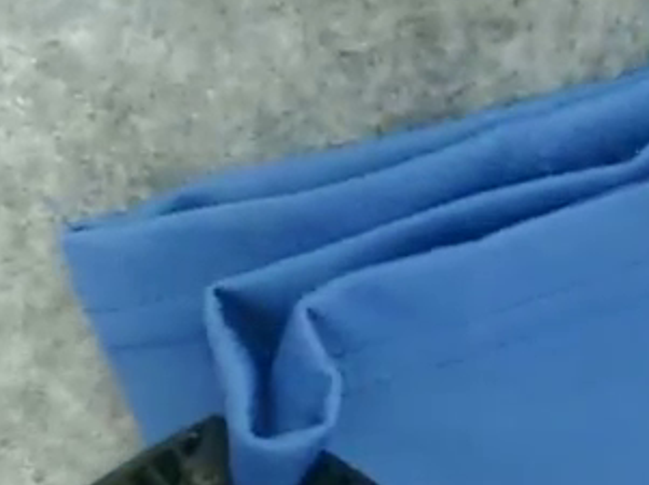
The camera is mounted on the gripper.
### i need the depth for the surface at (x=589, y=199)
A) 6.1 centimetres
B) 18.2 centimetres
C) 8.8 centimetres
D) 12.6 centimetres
D

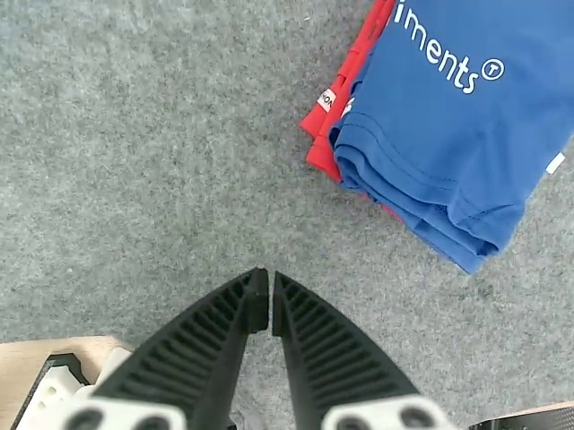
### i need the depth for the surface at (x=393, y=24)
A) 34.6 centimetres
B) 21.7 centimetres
B

